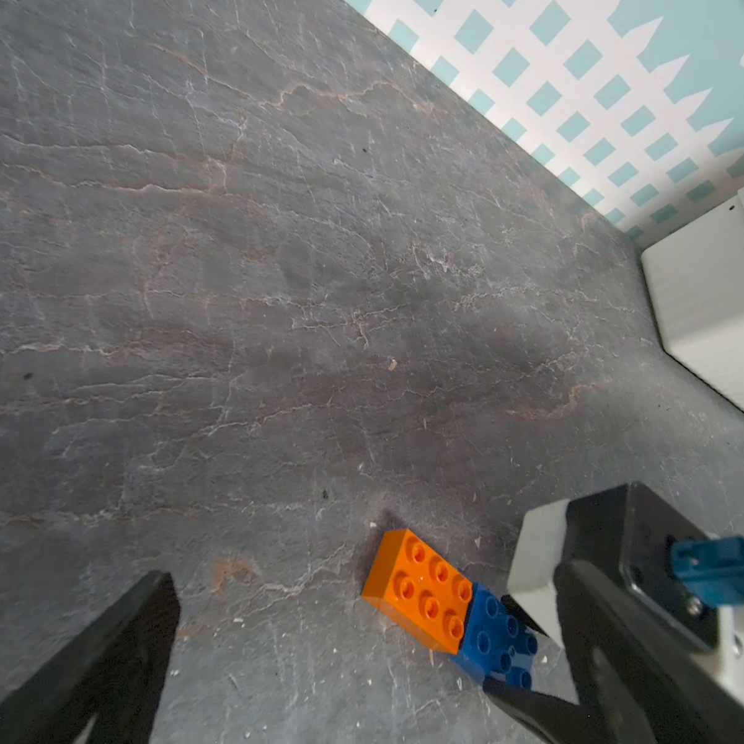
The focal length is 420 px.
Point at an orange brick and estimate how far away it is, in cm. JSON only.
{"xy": [420, 593], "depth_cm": 19.4}
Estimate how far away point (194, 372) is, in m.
0.189
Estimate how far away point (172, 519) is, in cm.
16.4
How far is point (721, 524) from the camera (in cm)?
45.8
